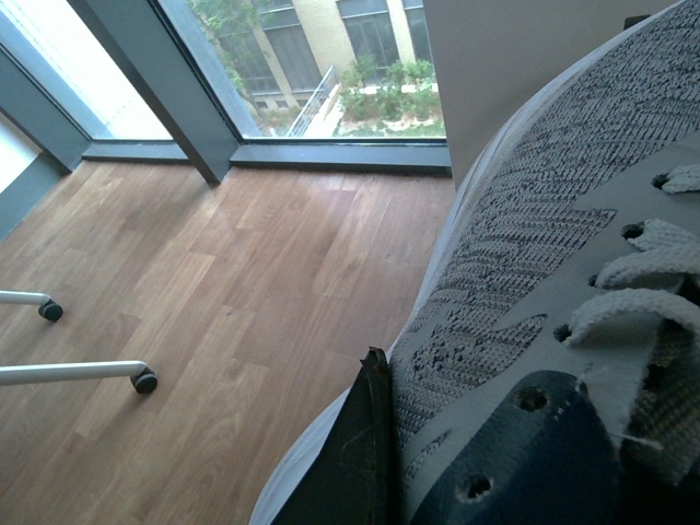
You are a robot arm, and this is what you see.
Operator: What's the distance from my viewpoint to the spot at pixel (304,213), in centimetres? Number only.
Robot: 114.3
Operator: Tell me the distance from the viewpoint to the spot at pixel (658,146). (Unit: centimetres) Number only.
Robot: 9.6
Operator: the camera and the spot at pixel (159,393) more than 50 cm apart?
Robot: yes
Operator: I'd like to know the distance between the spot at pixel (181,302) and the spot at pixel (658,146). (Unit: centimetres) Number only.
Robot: 110.5
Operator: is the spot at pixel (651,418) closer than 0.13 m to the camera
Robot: yes
